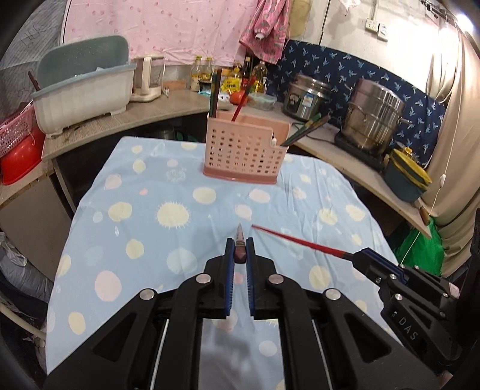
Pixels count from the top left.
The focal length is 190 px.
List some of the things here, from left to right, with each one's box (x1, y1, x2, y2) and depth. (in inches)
1. glass sauce bottle: [190, 55, 202, 92]; 36.2 in
2. glass sauce bottle: [202, 57, 213, 82]; 38.2 in
3. pink plastic basket: [203, 111, 290, 184]; 15.6 in
4. glass sauce bottle: [241, 56, 250, 90]; 41.2 in
5. clear plastic container: [247, 92, 277, 111]; 35.2 in
6. silver rice cooker: [282, 74, 331, 122]; 32.6 in
7. stainless steel steamer pot: [341, 79, 411, 155]; 22.5 in

